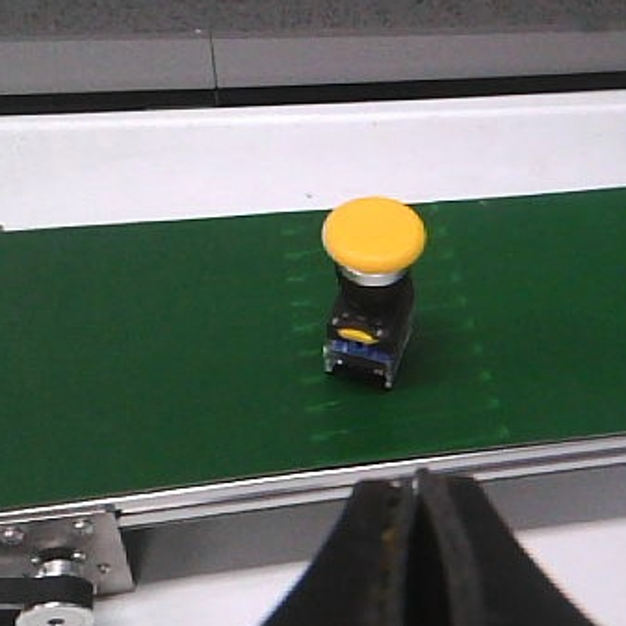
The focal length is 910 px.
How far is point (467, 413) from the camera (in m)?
0.37
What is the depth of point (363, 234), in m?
0.32
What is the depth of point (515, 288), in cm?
42.0
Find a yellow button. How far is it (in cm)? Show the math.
Pixel: (374, 234)
Opposite edges: (322, 234), (424, 234)
Size in pixels = 424 - 322 = 102 px
True size ≈ 3.6 cm
Depth = focal length · true size / size in pixels = 910 · 3.6 / 102 = 32.1 cm
